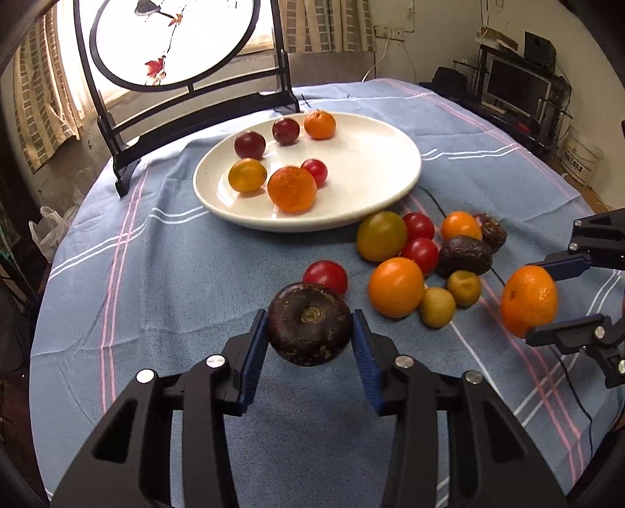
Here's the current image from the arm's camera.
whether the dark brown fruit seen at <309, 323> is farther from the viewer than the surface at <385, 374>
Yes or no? yes
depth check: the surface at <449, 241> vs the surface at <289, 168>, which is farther the surface at <289, 168>
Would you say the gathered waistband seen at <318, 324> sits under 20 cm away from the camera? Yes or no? The camera can't see the gathered waistband from here.
